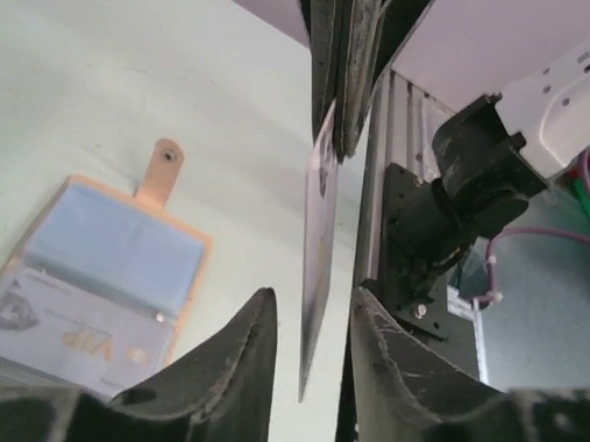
What is the lateral distance, with direction, from the gripper tips to the holder near (101, 264)?
=> 5.0 inches left
